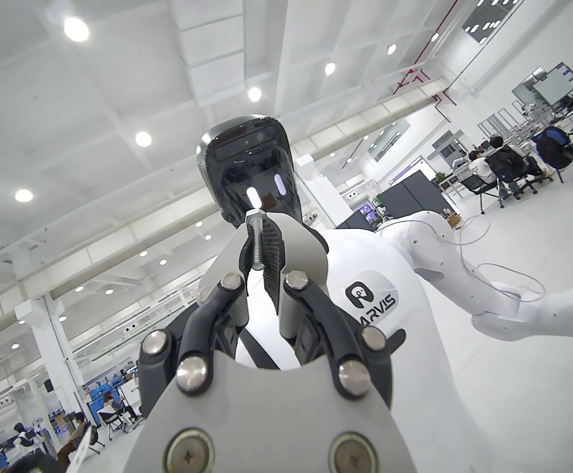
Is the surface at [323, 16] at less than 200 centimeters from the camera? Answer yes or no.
no
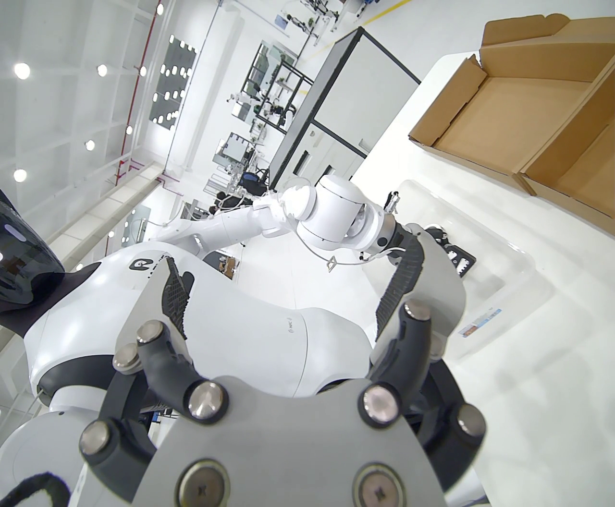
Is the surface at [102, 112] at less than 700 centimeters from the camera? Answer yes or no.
yes
